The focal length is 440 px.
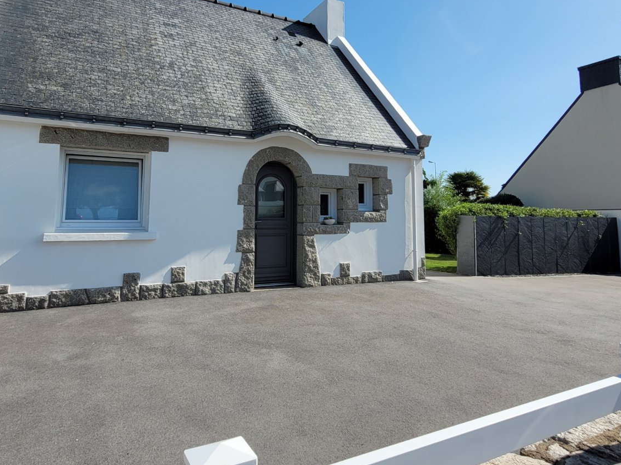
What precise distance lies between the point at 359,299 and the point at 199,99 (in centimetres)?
442

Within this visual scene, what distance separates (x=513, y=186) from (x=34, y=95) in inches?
766

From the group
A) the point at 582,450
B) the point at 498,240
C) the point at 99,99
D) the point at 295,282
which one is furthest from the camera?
the point at 498,240

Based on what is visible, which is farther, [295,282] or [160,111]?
[295,282]

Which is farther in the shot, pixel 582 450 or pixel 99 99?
pixel 99 99

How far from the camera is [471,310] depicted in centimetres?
706

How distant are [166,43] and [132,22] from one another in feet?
2.80

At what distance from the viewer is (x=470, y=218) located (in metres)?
11.5

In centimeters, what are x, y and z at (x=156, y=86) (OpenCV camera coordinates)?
(-269, -256, 731)

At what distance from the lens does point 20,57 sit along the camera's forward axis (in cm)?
653

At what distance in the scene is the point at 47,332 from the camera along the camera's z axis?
5.22 meters

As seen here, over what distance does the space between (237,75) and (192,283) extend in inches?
165

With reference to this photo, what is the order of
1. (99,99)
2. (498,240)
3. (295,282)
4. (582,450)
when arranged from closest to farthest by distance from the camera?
(582,450)
(99,99)
(295,282)
(498,240)

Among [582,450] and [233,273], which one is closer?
[582,450]

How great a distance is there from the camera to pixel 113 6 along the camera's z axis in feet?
27.6

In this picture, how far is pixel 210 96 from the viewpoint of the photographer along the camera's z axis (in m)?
7.76

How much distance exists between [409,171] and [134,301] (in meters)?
6.01

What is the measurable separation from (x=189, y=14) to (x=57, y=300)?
21.8 feet

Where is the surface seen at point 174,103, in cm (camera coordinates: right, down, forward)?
(-233, -224, 724)

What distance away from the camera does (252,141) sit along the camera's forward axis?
755 centimetres

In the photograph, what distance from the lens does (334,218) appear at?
8.79m

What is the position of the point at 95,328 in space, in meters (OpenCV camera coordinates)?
(-2.57, 1.10, 5.40)

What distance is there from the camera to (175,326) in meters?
5.55
